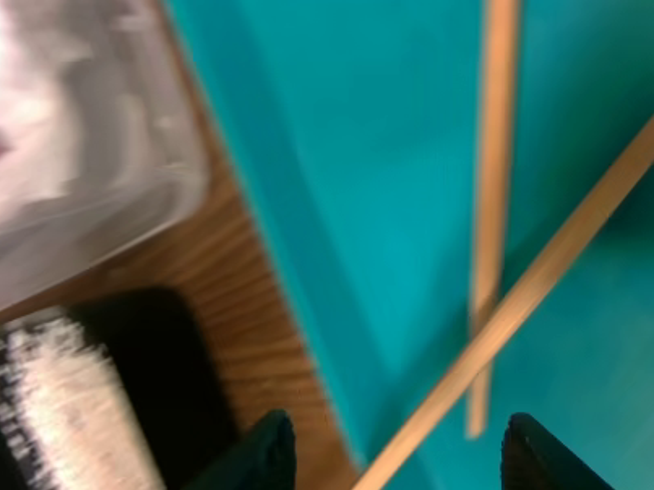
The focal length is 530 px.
[INFO] point <125, 150> distance to camera: 0.208m.
[INFO] greater camera distance (point <339, 346>, point <554, 70>): Point <339, 346>.
[INFO] point <562, 72> z-depth: 0.118m.
[INFO] distance from point <339, 346> to point <585, 281>: 0.079m.
[INFO] estimated depth of point <585, 281>: 0.126m.
[INFO] point <101, 28> depth from viewpoint: 0.195m.
